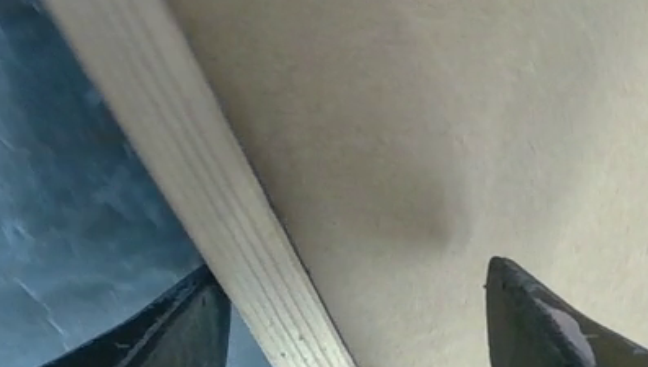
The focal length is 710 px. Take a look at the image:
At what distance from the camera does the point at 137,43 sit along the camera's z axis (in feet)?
0.390

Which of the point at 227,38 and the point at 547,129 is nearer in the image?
the point at 227,38

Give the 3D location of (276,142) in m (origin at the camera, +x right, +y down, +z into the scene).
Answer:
(-0.009, -0.008, 0.140)

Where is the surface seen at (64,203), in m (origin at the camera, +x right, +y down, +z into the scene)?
(-0.048, 0.004, 0.135)

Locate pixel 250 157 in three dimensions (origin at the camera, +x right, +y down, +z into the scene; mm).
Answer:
(-14, -5, 140)

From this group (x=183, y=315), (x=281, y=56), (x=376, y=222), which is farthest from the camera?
(x=376, y=222)

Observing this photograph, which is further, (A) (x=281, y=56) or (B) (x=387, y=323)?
(B) (x=387, y=323)

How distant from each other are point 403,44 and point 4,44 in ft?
0.234

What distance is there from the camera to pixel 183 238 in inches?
5.76

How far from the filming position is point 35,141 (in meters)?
0.128

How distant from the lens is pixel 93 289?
0.475 ft

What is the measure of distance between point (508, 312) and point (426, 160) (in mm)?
44

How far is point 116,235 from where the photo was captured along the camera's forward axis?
141 mm

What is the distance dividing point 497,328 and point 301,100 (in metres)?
0.058

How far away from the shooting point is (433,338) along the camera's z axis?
17.8cm

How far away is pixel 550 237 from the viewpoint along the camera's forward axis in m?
0.174

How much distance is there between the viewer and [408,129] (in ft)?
0.484

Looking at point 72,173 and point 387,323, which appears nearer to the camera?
point 72,173

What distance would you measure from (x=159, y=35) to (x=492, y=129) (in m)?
0.074

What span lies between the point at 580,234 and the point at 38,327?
0.420 ft

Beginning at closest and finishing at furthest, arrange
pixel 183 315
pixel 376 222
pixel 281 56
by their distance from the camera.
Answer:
pixel 183 315 < pixel 281 56 < pixel 376 222

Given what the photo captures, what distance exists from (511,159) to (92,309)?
96 mm

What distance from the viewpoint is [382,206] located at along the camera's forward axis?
6.09 inches
